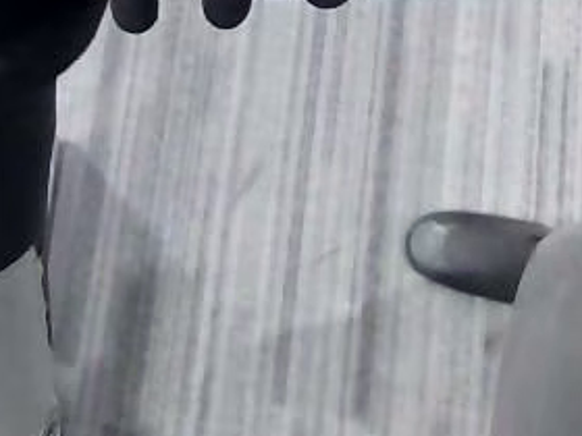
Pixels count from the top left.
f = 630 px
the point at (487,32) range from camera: 61.2 centimetres
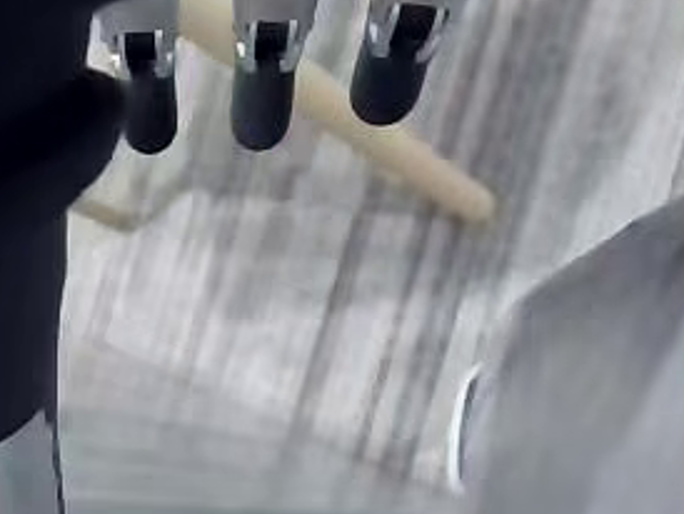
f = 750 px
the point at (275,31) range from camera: 17.8 centimetres
